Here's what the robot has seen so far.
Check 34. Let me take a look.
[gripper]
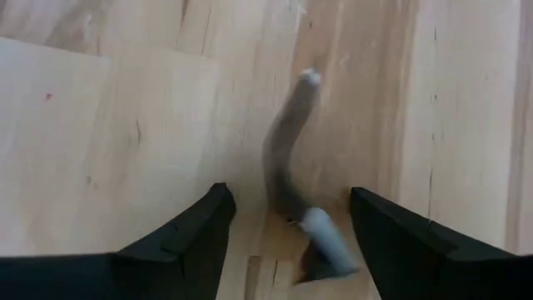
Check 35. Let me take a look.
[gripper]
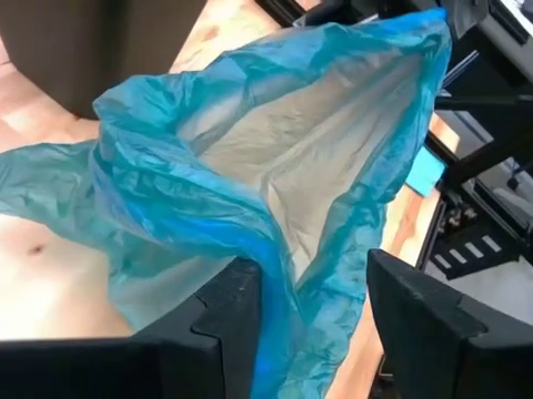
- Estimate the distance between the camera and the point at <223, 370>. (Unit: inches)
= 2.4
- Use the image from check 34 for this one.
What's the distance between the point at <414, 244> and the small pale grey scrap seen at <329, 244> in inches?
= 1.6
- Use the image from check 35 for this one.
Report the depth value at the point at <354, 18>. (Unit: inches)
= 24.3
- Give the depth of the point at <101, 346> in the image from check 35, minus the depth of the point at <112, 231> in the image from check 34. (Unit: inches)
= -2.4
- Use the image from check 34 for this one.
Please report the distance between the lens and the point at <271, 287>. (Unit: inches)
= 3.9
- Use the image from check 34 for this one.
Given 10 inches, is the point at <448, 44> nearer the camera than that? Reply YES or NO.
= YES
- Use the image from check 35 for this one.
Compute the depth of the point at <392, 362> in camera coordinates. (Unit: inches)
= 3.3
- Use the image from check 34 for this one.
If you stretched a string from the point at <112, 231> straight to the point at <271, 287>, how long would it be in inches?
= 2.4
